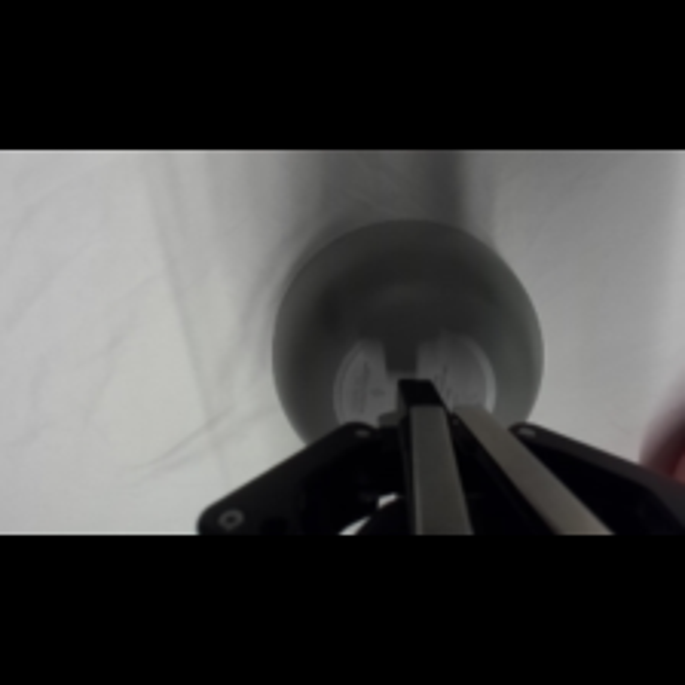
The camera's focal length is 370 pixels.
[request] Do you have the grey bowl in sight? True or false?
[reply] True
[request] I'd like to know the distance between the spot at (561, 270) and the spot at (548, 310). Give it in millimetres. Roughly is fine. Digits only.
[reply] 26
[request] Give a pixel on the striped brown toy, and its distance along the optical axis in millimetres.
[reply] Not in this picture
